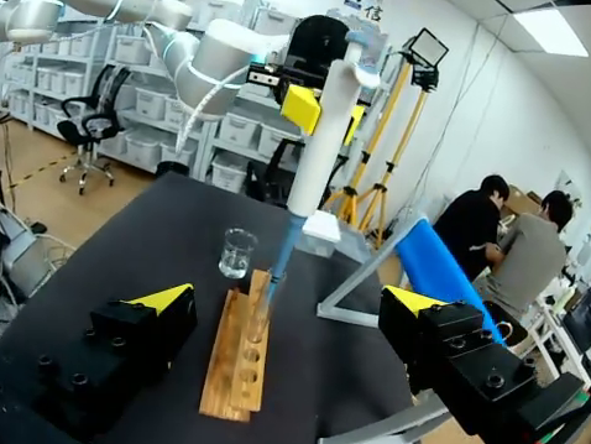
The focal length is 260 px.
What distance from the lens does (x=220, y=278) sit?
1.642 ft

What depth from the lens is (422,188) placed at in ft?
8.231

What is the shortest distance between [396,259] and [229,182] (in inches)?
68.42

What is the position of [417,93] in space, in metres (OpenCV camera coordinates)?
(1.156, -1.177, 2.040)

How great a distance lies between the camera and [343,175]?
82.86 inches

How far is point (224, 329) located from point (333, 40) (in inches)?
16.90

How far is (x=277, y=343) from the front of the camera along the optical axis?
1.376 ft

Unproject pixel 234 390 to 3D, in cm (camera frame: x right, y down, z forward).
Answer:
(-6.8, 19.5, 24.9)

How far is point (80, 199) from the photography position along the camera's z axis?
4.757 feet

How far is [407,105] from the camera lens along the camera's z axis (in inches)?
82.79

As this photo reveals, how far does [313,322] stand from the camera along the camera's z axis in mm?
489

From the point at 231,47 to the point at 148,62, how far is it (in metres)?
2.048

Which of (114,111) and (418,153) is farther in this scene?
(418,153)

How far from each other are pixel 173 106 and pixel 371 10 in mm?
1918

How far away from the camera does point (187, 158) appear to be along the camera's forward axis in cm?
196.4

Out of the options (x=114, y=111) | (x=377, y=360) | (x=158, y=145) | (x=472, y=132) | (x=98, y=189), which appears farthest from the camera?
(x=472, y=132)

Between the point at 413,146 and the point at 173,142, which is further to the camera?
the point at 413,146

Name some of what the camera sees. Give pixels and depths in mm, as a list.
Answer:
- pipette [320,150]: 179 mm
